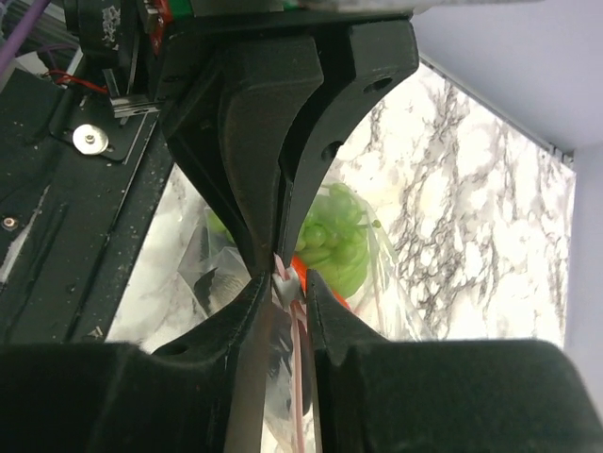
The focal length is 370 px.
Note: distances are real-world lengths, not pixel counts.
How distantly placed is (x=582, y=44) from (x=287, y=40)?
653mm

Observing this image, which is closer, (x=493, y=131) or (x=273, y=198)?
(x=273, y=198)

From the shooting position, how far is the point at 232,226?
166 millimetres

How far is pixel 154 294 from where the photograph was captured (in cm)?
36.4

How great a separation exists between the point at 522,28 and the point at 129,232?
1.953ft

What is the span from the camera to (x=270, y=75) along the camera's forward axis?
7.7 centimetres

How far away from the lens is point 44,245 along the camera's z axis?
329mm

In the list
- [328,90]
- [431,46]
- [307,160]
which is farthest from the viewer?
[431,46]

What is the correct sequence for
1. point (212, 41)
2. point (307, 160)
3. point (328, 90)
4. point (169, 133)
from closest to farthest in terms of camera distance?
1. point (212, 41)
2. point (328, 90)
3. point (307, 160)
4. point (169, 133)

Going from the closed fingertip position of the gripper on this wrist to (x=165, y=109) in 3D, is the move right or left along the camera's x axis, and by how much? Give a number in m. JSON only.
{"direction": "left", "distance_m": 0.045}

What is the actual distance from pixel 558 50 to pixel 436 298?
41.6cm

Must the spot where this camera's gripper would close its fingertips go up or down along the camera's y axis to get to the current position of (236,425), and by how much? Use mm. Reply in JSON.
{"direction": "down", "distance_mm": 17}

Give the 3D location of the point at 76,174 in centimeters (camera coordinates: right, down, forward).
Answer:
(-21.4, -5.1, 34.6)

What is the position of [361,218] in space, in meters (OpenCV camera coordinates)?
(0.054, -0.009, 0.350)

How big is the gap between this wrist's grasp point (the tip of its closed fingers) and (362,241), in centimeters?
21.6

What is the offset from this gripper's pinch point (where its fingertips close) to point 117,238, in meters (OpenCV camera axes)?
(-0.175, -0.010, 0.208)

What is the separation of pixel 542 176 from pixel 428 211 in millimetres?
305

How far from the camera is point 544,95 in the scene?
2.099 ft

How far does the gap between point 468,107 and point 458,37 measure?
109 millimetres

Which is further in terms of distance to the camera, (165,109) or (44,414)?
(165,109)

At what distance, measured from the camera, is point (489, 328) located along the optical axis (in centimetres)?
57.0

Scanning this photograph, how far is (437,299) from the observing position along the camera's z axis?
0.529 metres

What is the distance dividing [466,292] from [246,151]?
0.535 meters

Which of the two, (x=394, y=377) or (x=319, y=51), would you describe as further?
(x=319, y=51)

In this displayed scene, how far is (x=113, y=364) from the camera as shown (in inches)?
1.29

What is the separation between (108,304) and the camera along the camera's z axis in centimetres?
34.6

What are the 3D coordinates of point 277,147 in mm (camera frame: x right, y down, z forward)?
(-8, -23, 107)
